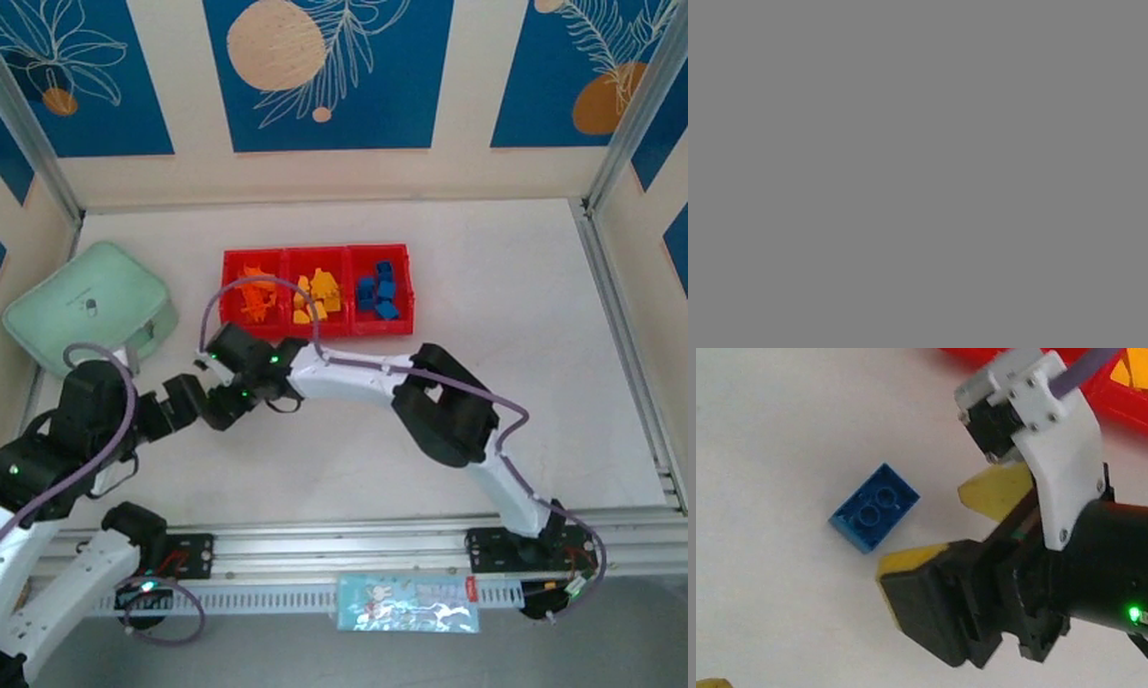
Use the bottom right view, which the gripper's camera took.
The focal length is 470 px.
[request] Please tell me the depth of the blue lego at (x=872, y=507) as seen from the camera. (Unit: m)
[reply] It's about 0.291 m away.
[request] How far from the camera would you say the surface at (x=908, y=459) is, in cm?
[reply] Somewhere near 33.0 cm.
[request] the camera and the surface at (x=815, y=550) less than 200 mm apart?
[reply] No
